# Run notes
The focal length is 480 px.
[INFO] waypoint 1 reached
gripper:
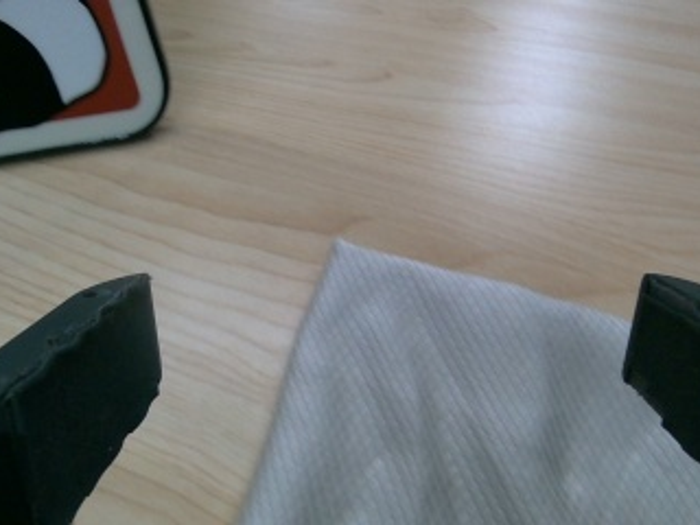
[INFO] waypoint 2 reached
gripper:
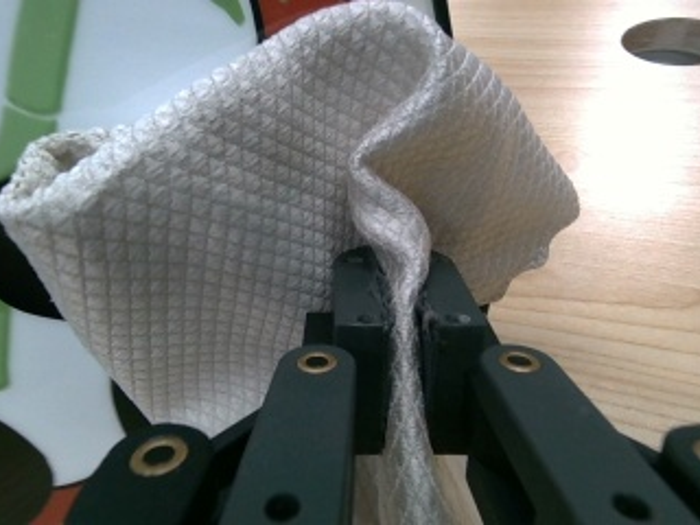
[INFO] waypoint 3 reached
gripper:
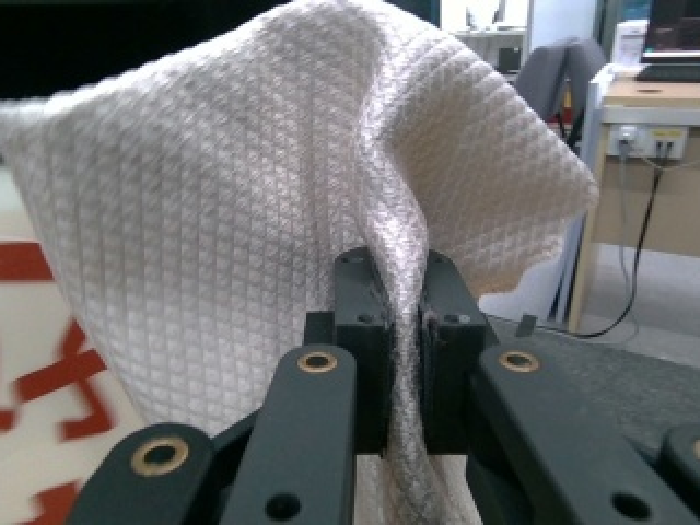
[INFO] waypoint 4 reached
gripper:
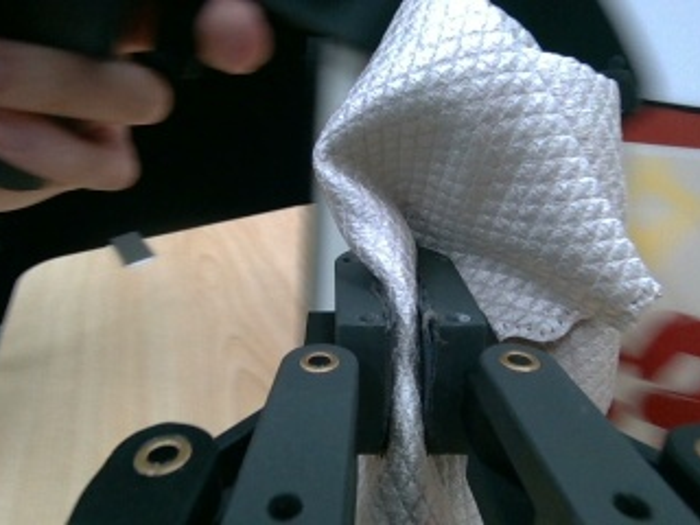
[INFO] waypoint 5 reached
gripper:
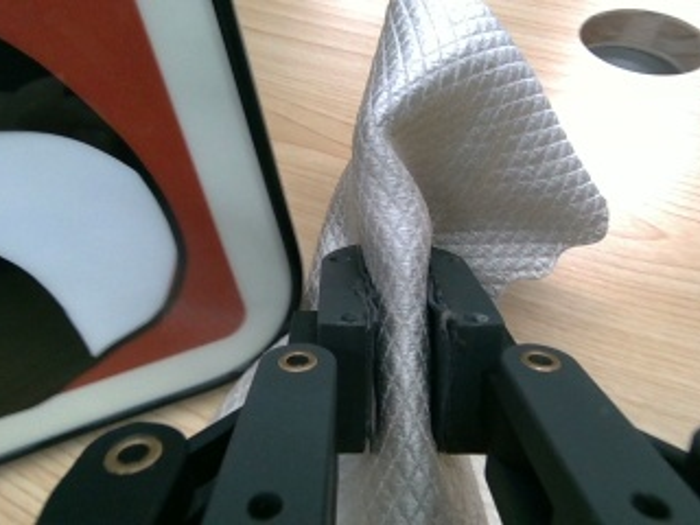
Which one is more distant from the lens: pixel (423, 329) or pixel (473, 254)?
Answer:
pixel (473, 254)
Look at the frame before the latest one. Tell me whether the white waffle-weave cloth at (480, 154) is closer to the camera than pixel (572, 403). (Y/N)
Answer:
N
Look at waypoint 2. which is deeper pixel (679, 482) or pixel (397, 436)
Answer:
pixel (397, 436)
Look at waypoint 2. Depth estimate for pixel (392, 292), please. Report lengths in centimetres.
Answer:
8.9 centimetres
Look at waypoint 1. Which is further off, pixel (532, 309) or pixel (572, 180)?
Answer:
pixel (572, 180)
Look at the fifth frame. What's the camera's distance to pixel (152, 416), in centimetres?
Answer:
11.5 centimetres
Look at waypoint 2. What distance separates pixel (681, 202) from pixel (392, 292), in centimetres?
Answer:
13.7 centimetres
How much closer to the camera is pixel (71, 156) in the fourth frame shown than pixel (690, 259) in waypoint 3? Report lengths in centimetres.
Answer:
168.6 centimetres
